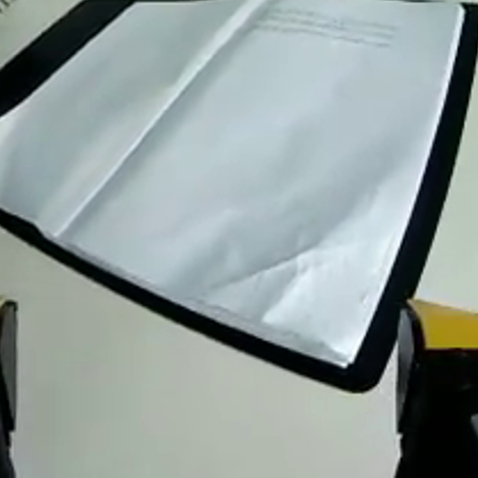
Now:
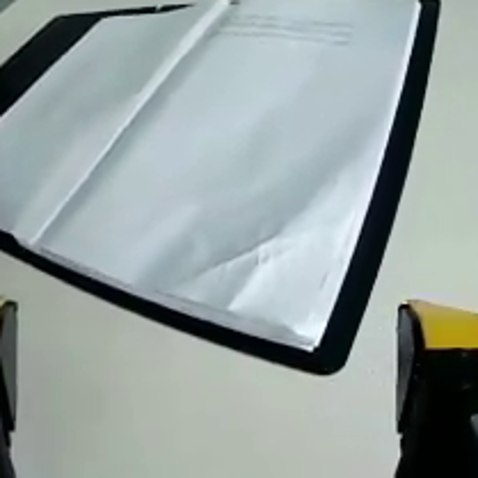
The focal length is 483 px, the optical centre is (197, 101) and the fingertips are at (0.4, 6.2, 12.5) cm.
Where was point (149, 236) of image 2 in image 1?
[181, 238]
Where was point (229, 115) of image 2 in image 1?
[267, 115]
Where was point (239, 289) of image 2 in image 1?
[275, 300]
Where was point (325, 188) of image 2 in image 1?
[366, 199]
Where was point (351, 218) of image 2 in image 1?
[391, 233]
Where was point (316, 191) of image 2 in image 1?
[356, 202]
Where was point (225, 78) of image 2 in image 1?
[263, 75]
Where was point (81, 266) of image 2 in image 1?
[107, 263]
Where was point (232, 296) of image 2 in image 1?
[267, 307]
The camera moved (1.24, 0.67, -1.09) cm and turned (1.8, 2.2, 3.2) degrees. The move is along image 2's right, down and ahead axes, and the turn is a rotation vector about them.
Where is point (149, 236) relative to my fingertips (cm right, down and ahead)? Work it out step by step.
Match in image 1: (181, 238)
Lens distortion: small
Without the rotation = (181, 238) rotated by (-1.8, -2.2, -3.2) degrees = (170, 256)
Disparity in x = 170 - 149 = 21 px
Pixels from centre = 170 - 197 = -27 px
Depth = (focal length * move right - pixels from centre * move ahead) / disparity = (483 * 1.24 - (-27) * (-1.09)) / 21 = (598.92 - 29.43) / 21 = 569.49 / 21 = 27.1 cm
Right of the camera ≈ -2.8 cm
Down from the camera ≈ 7.8 cm
From the fingertips = (right, down, depth) - fingertips = (-2.8, 7.8, 27.1) - (0.4, 6.2, 12.5) = (-3.2, 1.6, 14.6) cm
Would the fingertips close on that exact spot? no
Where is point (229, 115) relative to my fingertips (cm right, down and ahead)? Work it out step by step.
Match in image 1: (267, 115)
Lens distortion: small
Without the rotation = (267, 115) rotated by (-1.8, -2.2, -3.2) degrees = (249, 127)
Disparity in x = 249 - 229 = 20 px
Pixels from centre = 249 - 197 = 52 px
Depth = (focal length * move right - pixels from centre * move ahead) / disparity = (483 * 1.24 - 52 * (-1.09)) / 20 = (598.92 - (-56.68)) / 20 = 655.6 / 20 = 32.8 cm
Right of the camera = (x - centre x) * depth / focal length = (229 - 197) * 32.8 / 483 = 2.2 cm
Down from the camera = (y - centre y) * depth / focal length = (115 - 101) * 32.8 / 483 = 1.0 cm
From the fingertips = (right, down, depth) - fingertips = (2.2, 1.0, 32.8) - (0.4, 6.2, 12.5) = (1.8, -5.2, 20.3) cm
Would the fingertips close on that exact spot? no
